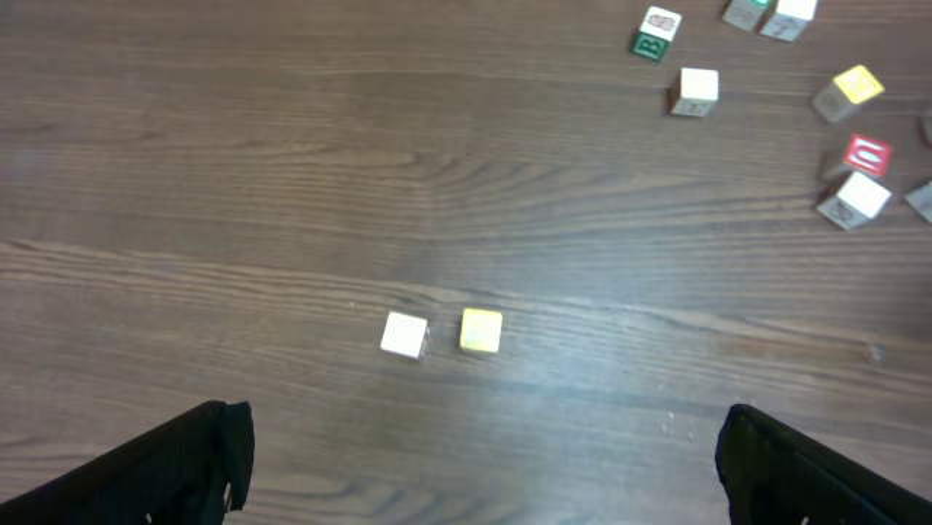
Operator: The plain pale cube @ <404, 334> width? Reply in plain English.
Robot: Roughly 3.5 cm.
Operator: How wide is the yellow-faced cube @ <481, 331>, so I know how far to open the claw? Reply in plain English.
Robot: It's about 3.1 cm across.
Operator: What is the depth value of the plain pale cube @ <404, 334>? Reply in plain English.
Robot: Maybe 36.5 cm.
